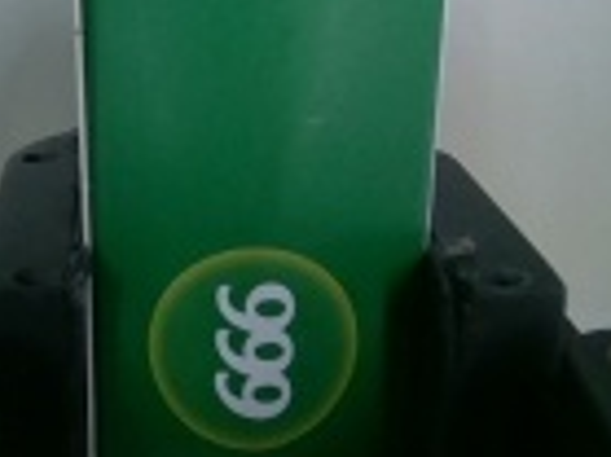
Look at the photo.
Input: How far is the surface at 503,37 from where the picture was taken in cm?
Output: 29.3 cm.
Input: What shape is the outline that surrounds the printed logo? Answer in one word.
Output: Circle
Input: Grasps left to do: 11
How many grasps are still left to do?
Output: There are 11 grasps left to do.
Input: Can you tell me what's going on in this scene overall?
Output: A green box with white edges stands between two black gripper fingers, one on each side. Near the bottom of its face are pale digits turned sideways inside a yellow-green ring. The background is a plain, pale grey, and the image is a little blurry.
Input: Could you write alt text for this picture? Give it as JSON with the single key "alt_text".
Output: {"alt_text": "A green box with a circled 999 logo between two black gripper fingers, against a pale background."}
